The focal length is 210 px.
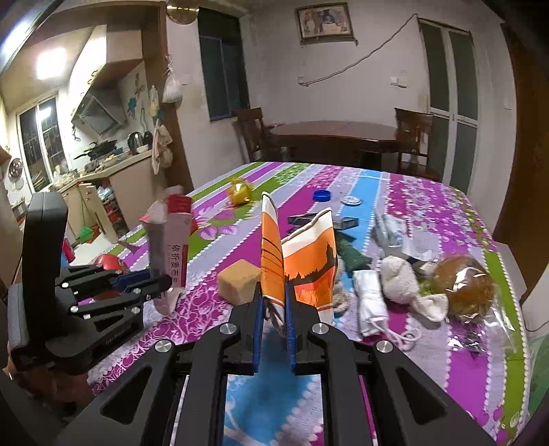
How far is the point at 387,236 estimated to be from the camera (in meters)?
0.269

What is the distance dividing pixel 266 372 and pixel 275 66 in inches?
109.13

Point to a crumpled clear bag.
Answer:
[467, 284]

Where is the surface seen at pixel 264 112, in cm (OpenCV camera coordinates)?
(-12.6, -154.6, 234.3)

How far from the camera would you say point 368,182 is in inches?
20.25

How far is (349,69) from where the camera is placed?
161.0cm

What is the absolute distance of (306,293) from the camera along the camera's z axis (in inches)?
4.94

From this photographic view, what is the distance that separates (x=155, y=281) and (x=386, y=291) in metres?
0.238

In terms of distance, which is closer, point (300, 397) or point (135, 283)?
point (300, 397)

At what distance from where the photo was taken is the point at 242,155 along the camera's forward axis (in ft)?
7.045

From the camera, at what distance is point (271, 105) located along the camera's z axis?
2.253 meters

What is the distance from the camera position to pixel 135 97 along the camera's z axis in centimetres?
133.2

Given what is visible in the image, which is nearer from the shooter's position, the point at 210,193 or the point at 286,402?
the point at 286,402

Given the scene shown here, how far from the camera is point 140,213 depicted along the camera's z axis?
4.922 feet

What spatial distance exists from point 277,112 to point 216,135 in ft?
3.189

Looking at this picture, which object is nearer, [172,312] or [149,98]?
[172,312]

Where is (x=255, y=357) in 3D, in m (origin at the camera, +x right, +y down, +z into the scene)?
(-0.006, 0.044, 0.066)

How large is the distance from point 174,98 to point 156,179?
0.706 meters
